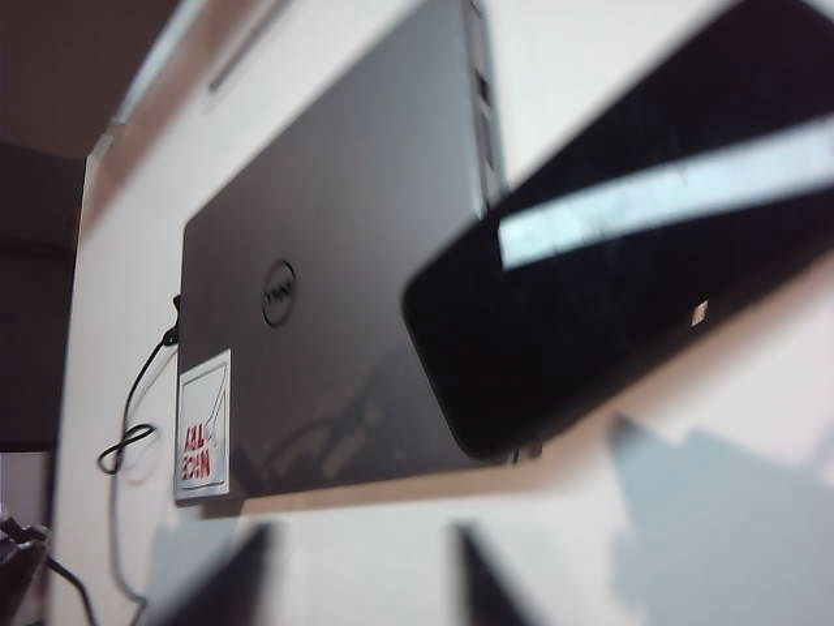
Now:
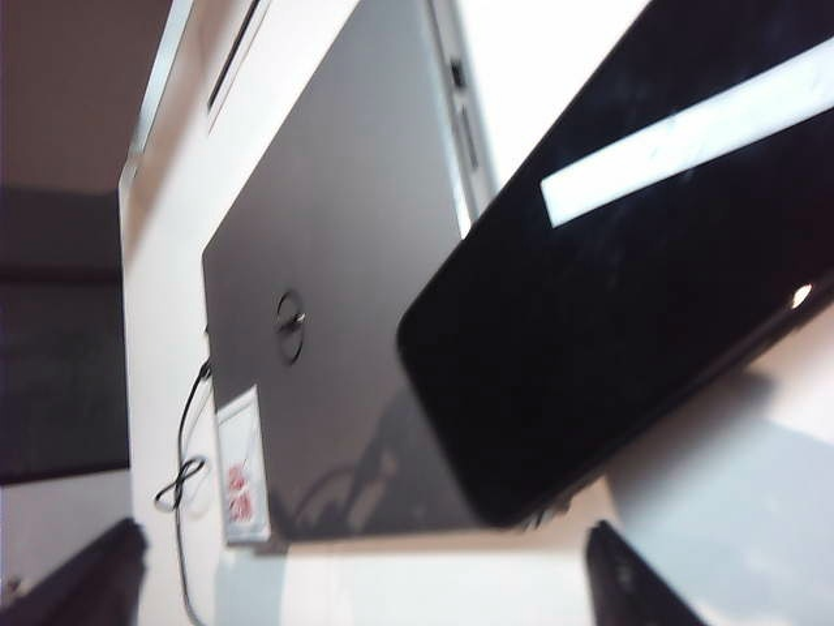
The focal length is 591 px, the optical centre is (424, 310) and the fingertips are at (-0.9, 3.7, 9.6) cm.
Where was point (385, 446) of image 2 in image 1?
[369, 399]
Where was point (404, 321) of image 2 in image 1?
[413, 281]
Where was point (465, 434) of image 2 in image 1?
[461, 380]
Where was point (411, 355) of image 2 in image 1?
[414, 312]
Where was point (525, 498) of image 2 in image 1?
[511, 431]
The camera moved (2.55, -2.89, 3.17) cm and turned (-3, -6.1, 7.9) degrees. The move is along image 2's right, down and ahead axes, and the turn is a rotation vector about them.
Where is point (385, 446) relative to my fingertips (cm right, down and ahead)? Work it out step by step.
In image 1: (369, 399)
Lens distortion: small
Corrected for the turn = (369, 399) rotated by (3, 6.1, -7.9) degrees = (443, 370)
Shift in y = 370 - 446 = -76 px
Pixels from centre = 370 - 310 = 60 px
Depth = (focal length * move down - pixels from centre * move ahead) / shift = (591 * (-2.89) - 60 * 3.17) / (-76) = (-1707.99 - 190.2) / (-76) = -1898.19 / (-76) = 25.0 cm
Right of the camera = (x - centre x) * depth / focal length = (385 - 424) * 25.0 / 591 = -1.6 cm
Down from the camera = (y - centre y) * depth / focal length = (446 - 310) * 25.0 / 591 = 5.8 cm
From the fingertips = (right, down, depth) - fingertips = (-1.6, 5.8, 25.0) - (-0.9, 3.7, 9.6) = (-0.7, 2.1, 15.4) cm
If I closed now, would that point be between the fingertips? no
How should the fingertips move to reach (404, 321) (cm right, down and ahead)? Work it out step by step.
In image 1: (413, 281)
Lens distortion: small
Corrected for the turn = (413, 281) rotated by (3, 6.1, -7.9) degrees = (470, 247)
Shift in y = 247 - 321 = -74 px
Pixels from centre = 247 - 310 = -63 px
Depth = (focal length * move down - pixels from centre * move ahead) / shift = (591 * (-2.89) - (-63) * 3.17) / (-74) = (-1707.99 - (-199.71)) / (-74) = -1508.28 / (-74) = 20.4 cm
Right of the camera = (x - centre x) * depth / focal length = (404 - 424) * 20.4 / 591 = -0.7 cm
Down from the camera = (y - centre y) * depth / focal length = (321 - 310) * 20.4 / 591 = 0.4 cm
From the fingertips = (right, down, depth) - fingertips = (-0.7, 0.4, 20.4) - (-0.9, 3.7, 9.6) = (0.2, -3.3, 10.8) cm
If I closed now, would that point be between the fingertips? no
